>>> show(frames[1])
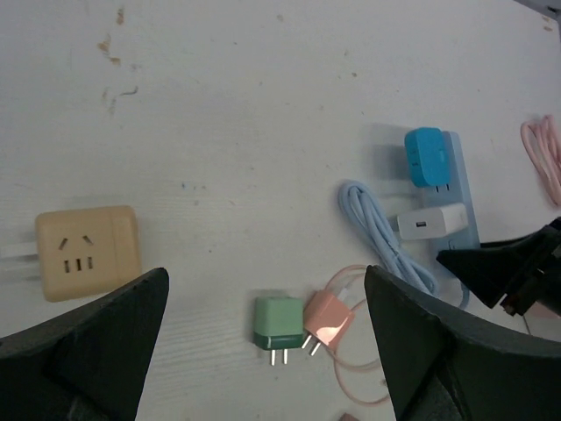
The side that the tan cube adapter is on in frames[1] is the left.
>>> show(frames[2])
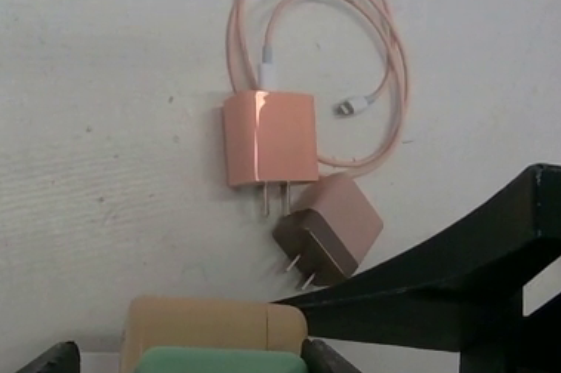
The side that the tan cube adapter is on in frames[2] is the left.
